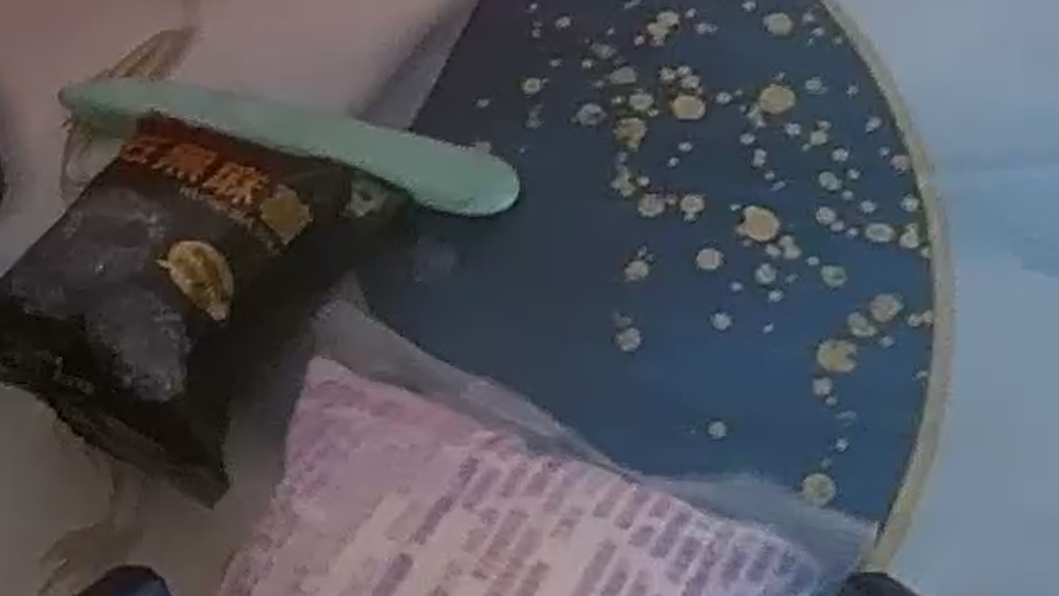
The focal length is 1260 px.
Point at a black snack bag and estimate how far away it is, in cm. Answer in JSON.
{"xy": [196, 253], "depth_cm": 18.2}
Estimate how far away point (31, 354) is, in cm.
17.7
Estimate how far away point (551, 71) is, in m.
0.236
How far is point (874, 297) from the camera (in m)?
0.203
